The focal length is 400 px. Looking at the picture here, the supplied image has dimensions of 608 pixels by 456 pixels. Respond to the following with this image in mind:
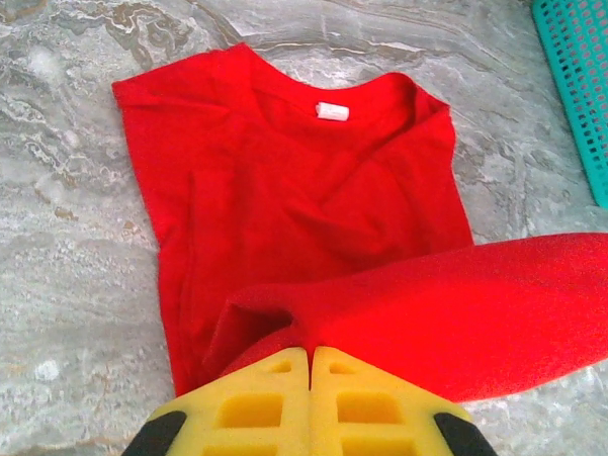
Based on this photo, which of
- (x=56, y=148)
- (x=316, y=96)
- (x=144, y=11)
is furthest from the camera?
(x=316, y=96)

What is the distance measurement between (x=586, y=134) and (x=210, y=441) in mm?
558

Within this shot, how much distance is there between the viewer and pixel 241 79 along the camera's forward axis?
0.279m

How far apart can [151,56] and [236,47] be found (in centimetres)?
5.9

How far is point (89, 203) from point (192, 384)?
11.8cm

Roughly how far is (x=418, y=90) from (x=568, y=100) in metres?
0.261

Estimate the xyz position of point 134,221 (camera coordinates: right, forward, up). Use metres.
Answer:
(-0.100, 0.233, 0.004)

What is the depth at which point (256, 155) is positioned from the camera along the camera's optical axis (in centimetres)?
27.3

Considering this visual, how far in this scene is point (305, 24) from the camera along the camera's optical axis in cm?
32.6

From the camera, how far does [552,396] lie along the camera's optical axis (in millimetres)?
371

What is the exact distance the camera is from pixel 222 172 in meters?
0.257

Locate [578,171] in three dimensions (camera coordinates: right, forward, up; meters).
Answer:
(0.334, 0.478, 0.069)

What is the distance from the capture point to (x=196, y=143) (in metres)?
0.254

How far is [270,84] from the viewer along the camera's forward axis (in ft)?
0.954

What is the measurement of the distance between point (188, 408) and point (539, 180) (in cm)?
47.2

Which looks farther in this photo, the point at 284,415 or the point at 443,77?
the point at 443,77

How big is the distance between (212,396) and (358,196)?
0.250m

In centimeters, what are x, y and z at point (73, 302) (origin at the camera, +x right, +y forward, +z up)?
(-12.3, 21.1, -4.0)

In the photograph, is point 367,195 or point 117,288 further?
point 367,195

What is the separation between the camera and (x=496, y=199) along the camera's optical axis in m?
0.394

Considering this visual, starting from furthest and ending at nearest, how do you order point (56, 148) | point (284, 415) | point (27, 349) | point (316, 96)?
point (316, 96) > point (56, 148) > point (27, 349) > point (284, 415)

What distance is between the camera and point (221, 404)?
6.8cm

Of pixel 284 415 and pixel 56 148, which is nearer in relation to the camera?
pixel 284 415
